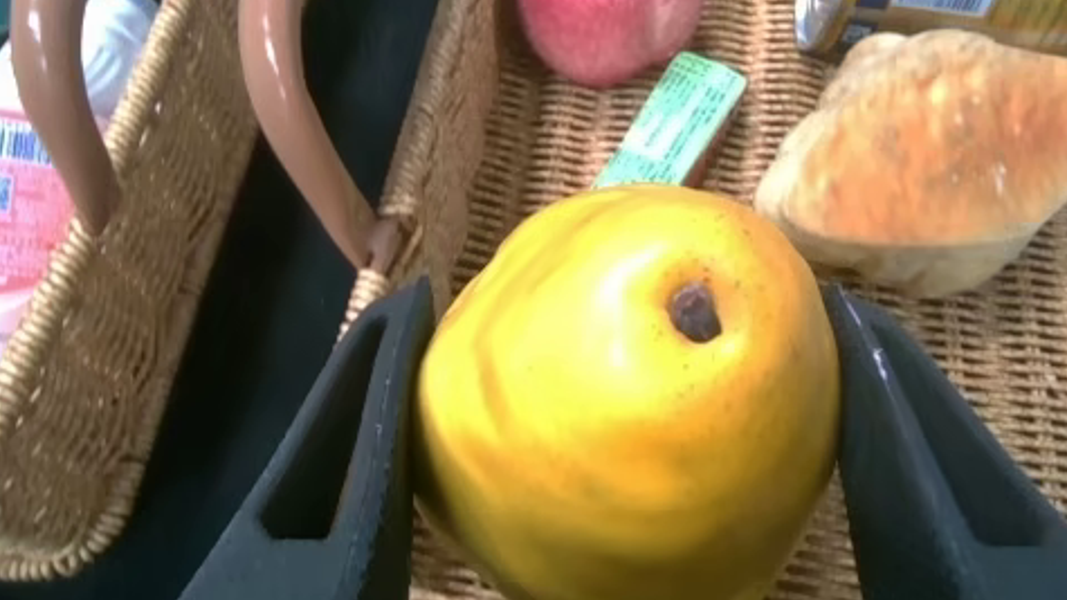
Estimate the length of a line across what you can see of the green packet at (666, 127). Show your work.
True span ~ 3.1 cm
Edge pixels: (638, 110), (709, 154)
Span in pixels = sqrt((709 - 638)**2 + (154 - 110)**2) = 84 px
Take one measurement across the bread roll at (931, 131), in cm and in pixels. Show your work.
True span ~ 7.9 cm
Edge pixels: (851, 51), (1034, 234)
Span in pixels = sqrt((1034 - 851)**2 + (234 - 51)**2) = 259 px
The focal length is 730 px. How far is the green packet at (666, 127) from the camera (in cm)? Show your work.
Distance = focal length * true span / span in pixels = 730 * 3.1 / 84 = 26.9 cm
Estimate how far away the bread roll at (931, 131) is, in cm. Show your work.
Distance = focal length * true span / span in pixels = 730 * 7.9 / 259 = 22.3 cm
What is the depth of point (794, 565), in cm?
22.4
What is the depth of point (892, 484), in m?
0.100
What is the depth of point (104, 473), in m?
0.223
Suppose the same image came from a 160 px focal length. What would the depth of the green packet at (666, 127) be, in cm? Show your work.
Distance = focal length * true span / span in pixels = 160 * 3.1 / 84 = 5.9 cm
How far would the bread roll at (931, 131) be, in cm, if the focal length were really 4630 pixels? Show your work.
Distance = focal length * true span / span in pixels = 4630 * 7.9 / 259 = 141.2 cm
